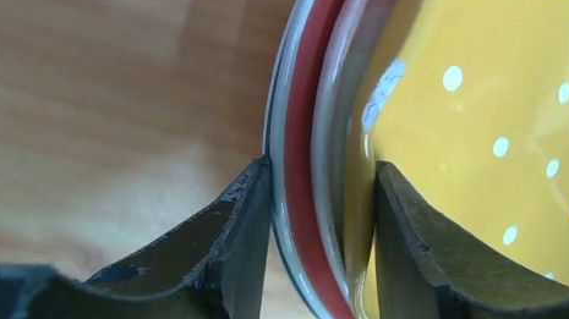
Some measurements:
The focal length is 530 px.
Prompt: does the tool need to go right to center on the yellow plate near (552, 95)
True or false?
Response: true

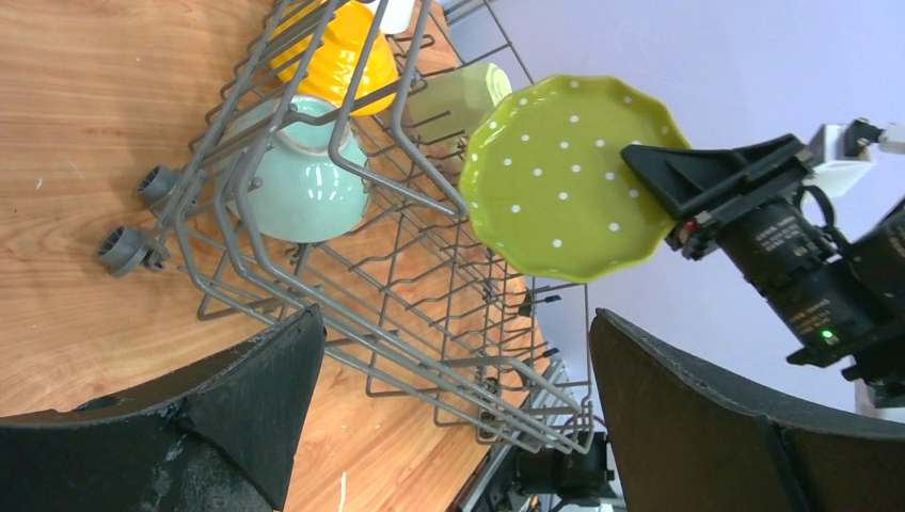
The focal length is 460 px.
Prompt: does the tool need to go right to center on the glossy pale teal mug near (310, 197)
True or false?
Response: false

